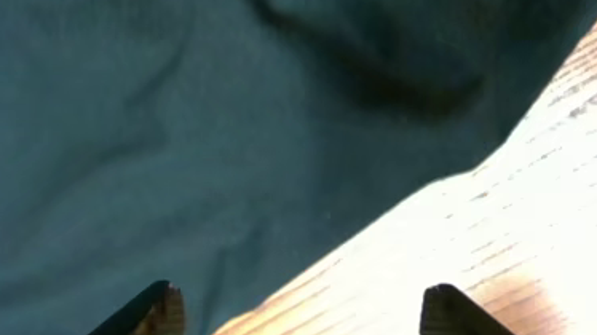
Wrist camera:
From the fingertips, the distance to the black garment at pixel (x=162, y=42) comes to fifteen centimetres.
